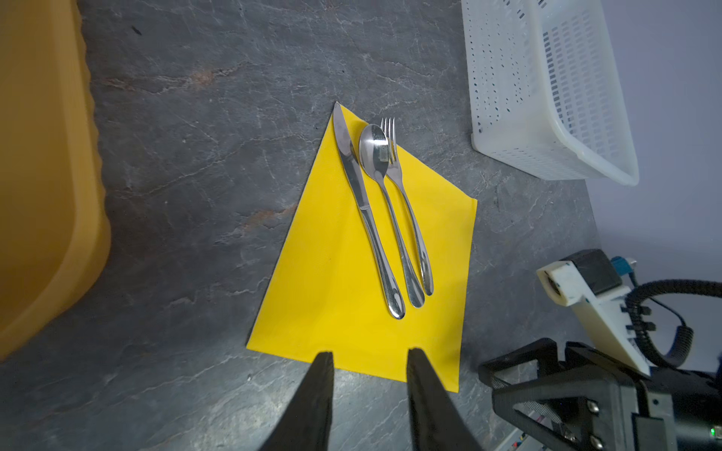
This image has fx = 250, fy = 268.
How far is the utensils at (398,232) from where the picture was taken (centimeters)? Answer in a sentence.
The camera sees the utensils at (398,232) at a depth of 24.0 centimeters.
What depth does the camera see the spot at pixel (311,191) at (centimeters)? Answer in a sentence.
From the viewpoint of this photo, the spot at pixel (311,191) is 20.6 centimeters away.
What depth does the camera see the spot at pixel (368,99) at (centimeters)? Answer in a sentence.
From the viewpoint of this photo, the spot at pixel (368,99) is 25.6 centimeters away.
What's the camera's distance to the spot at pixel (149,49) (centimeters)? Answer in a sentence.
The distance between the lens and the spot at pixel (149,49) is 16.4 centimeters.
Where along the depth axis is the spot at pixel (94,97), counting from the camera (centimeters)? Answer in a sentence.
The spot at pixel (94,97) sits 14.6 centimeters from the camera.
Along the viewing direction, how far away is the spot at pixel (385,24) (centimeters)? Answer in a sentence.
By my estimate, the spot at pixel (385,24) is 29.0 centimeters from the camera.
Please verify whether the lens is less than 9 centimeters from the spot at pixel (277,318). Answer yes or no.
no
